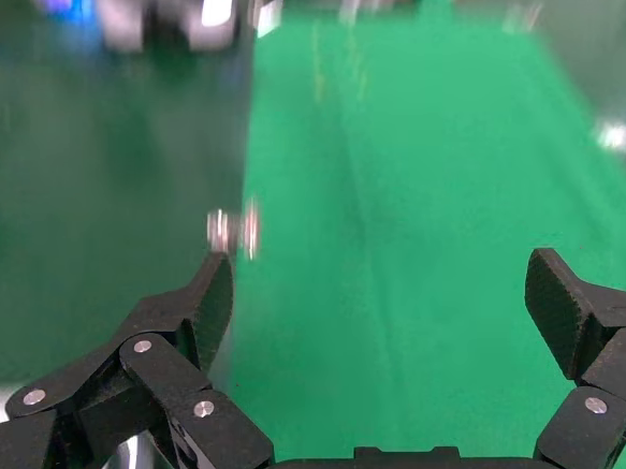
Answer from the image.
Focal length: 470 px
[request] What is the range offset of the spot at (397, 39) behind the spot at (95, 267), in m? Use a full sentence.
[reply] From the viewpoint, the spot at (397, 39) is farther than the spot at (95, 267) by approximately 0.203m.
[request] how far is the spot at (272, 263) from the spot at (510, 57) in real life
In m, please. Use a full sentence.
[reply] Going straight from the spot at (510, 57) to the spot at (272, 263) covers 0.517m.
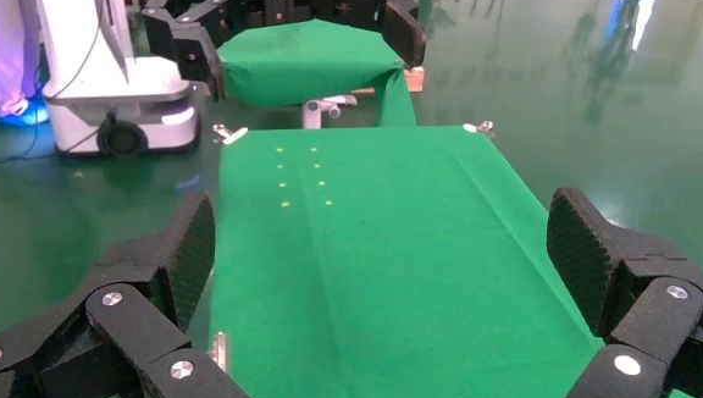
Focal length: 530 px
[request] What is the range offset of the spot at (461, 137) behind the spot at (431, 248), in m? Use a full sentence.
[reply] From the viewpoint, the spot at (461, 137) is farther than the spot at (431, 248) by approximately 0.276m.
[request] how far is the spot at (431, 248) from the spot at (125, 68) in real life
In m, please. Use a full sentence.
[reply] Going straight from the spot at (125, 68) to the spot at (431, 248) covers 1.400m.
